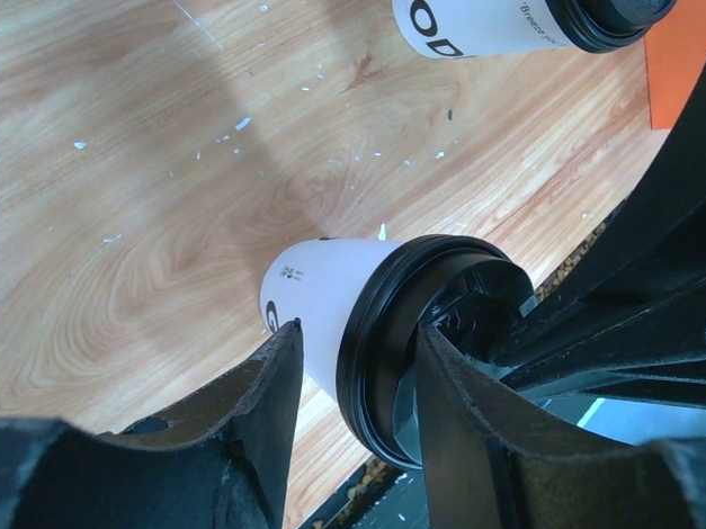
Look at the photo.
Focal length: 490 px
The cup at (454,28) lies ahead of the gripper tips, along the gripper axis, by sixteen centimetres.
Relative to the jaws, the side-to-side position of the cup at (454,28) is five centimetres to the right.
